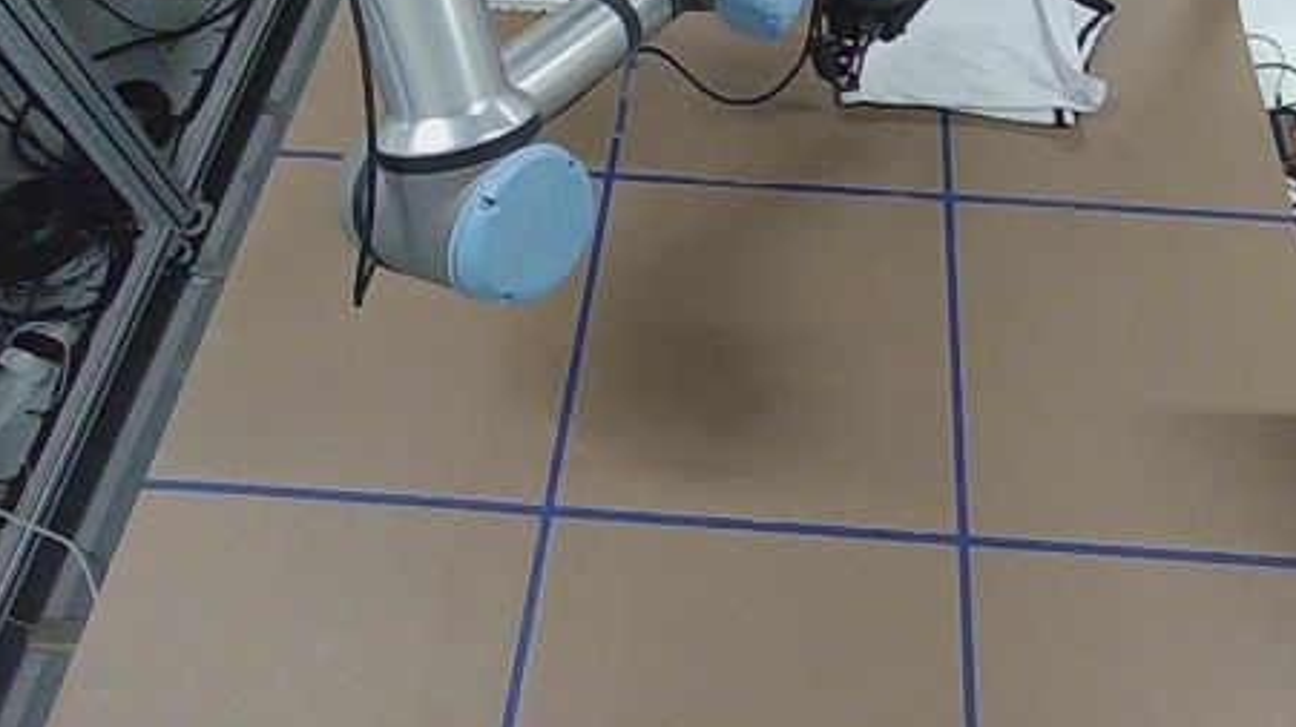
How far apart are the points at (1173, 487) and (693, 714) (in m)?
0.506
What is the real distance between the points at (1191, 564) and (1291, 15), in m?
0.924
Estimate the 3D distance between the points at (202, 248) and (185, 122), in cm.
27.2
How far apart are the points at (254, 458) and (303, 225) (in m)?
0.279
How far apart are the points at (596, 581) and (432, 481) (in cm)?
19.3
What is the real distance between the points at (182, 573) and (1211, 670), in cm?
93.9
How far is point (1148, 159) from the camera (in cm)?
127.1
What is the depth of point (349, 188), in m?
0.783
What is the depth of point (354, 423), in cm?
107.1
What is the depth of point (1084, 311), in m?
1.151
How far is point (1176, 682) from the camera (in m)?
0.935
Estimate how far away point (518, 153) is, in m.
0.722
